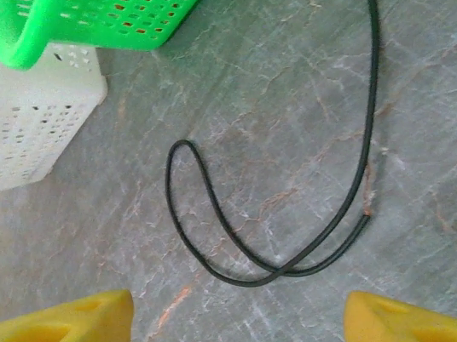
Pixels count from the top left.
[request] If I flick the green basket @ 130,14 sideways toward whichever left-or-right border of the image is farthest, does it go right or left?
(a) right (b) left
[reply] (a)
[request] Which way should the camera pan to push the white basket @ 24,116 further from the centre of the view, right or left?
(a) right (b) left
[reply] (a)
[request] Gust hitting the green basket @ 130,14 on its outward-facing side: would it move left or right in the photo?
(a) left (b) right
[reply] (b)
